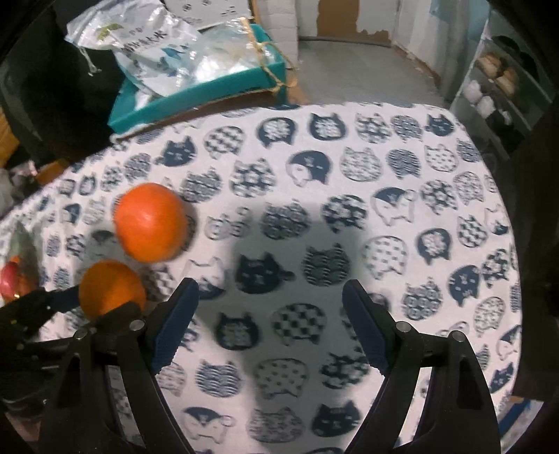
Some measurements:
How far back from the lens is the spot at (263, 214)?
The spot at (263, 214) sits about 18.8 cm away.

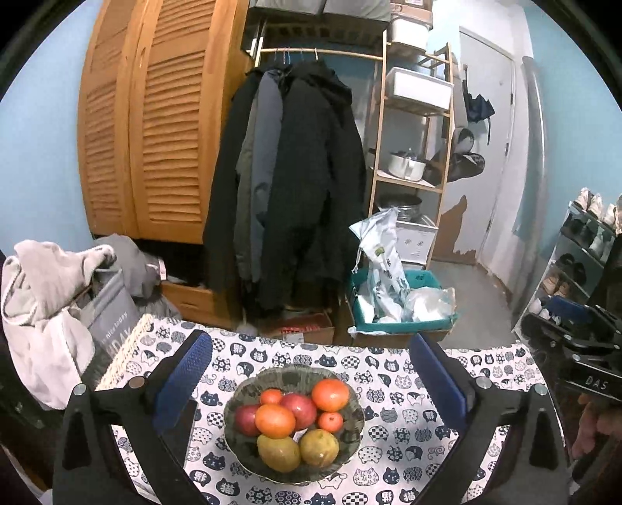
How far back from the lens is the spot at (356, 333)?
The spot at (356, 333) sits about 66.5 cm away.

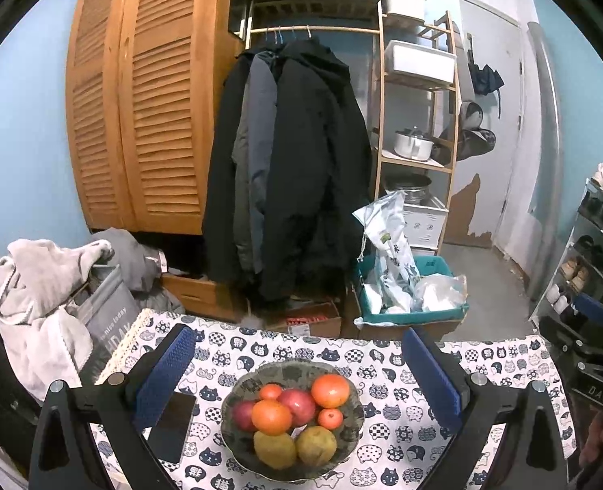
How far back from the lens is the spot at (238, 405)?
The spot at (238, 405) sits about 35.3 cm away.

